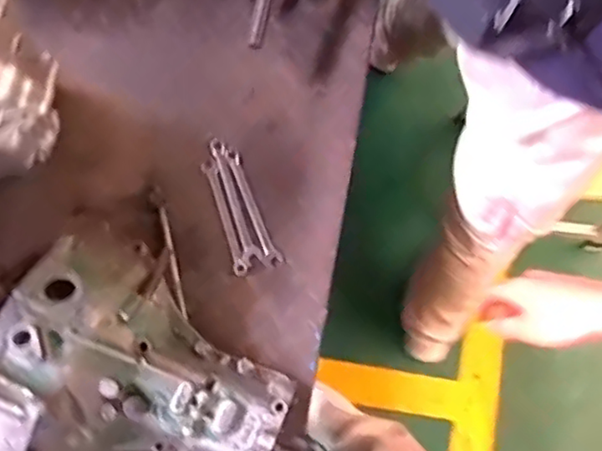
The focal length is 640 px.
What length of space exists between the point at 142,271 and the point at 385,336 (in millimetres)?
814

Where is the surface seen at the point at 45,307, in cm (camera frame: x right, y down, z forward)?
(-25.5, 8.2, 63.9)

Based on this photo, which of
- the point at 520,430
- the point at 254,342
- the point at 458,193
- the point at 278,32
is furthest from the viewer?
the point at 520,430

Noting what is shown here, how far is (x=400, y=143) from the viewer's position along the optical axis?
63.02 inches

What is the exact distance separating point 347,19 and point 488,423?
0.933 metres

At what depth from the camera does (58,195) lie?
2.626ft

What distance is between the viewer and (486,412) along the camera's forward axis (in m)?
1.391

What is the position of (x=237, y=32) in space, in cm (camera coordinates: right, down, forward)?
(-8.6, -26.4, 87.6)

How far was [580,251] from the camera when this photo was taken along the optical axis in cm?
146.4

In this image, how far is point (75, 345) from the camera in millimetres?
636

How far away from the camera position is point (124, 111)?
2.767 feet

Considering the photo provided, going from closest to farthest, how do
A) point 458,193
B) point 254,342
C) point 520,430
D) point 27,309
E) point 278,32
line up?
point 27,309 < point 254,342 < point 278,32 < point 458,193 < point 520,430

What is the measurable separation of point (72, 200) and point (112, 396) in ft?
0.894

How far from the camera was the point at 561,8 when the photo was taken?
2.099ft

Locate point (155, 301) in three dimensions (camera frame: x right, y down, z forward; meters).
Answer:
(-0.169, 0.088, 0.742)

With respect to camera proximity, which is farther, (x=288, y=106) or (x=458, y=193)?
(x=458, y=193)

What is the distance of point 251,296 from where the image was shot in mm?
801

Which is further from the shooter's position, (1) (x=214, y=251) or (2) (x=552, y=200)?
(2) (x=552, y=200)

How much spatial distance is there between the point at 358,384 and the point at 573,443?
47.3 centimetres

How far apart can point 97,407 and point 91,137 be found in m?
0.353

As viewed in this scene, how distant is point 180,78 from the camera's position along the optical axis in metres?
0.855

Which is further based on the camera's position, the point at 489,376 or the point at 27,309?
the point at 489,376

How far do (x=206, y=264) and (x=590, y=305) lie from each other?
0.447 meters
